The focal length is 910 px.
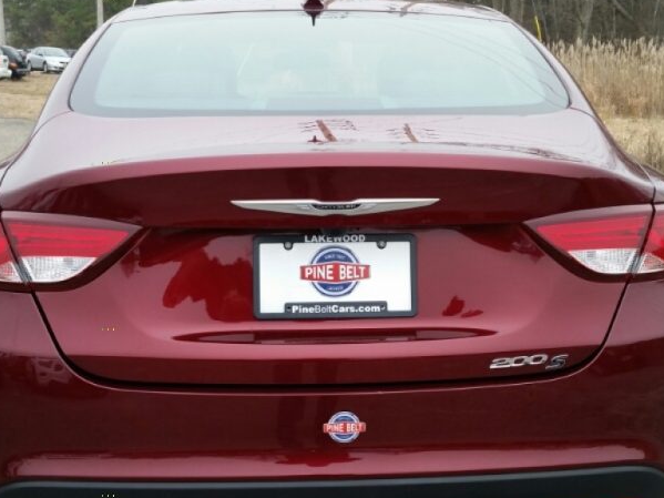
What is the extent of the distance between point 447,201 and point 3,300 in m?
0.92

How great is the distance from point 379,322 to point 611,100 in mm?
11196

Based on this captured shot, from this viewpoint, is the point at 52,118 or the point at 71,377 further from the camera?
the point at 52,118

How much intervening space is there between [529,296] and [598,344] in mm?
173

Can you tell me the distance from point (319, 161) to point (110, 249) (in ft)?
1.48

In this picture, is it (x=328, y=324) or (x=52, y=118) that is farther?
(x=52, y=118)

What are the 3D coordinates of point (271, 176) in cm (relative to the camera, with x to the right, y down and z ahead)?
(-12, -14, 178)

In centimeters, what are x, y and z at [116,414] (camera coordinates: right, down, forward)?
(-43, 33, 181)

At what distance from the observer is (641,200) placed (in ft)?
6.40

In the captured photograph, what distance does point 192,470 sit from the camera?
1.81 meters

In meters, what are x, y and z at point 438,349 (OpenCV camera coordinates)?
(0.21, 0.20, 1.82)

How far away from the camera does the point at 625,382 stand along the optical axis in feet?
6.20

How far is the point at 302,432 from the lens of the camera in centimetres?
181

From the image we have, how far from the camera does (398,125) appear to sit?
2.07 m

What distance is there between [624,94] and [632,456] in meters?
11.0

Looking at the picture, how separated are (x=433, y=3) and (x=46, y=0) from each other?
8145 cm

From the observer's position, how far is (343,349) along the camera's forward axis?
181 centimetres

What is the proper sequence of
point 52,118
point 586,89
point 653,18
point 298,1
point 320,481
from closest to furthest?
point 320,481 < point 52,118 < point 298,1 < point 586,89 < point 653,18

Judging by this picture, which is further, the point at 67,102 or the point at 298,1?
the point at 298,1

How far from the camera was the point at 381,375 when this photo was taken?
1.81 metres

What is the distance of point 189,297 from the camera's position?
5.98 ft

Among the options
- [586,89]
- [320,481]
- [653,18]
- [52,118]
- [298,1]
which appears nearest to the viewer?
[320,481]

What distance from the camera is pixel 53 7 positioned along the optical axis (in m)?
78.4
